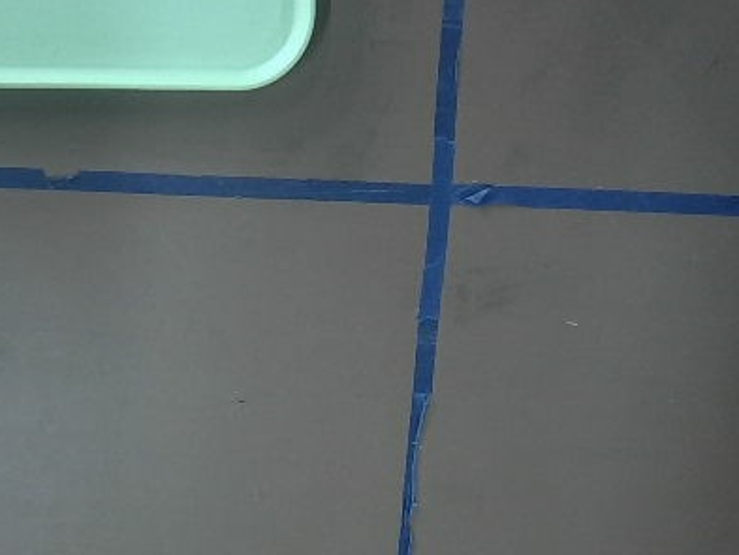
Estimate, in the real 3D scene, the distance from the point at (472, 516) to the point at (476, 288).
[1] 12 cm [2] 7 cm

[1] 12 cm

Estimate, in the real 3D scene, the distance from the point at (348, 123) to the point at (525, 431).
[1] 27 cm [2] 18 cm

[2] 18 cm

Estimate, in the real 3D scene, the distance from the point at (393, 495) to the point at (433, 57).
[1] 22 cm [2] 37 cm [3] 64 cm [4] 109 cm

[1] 22 cm

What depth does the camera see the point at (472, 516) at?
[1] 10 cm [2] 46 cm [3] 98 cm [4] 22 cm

[2] 46 cm

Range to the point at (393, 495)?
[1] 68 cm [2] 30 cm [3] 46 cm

[3] 46 cm

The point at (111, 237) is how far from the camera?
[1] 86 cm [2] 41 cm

[2] 41 cm

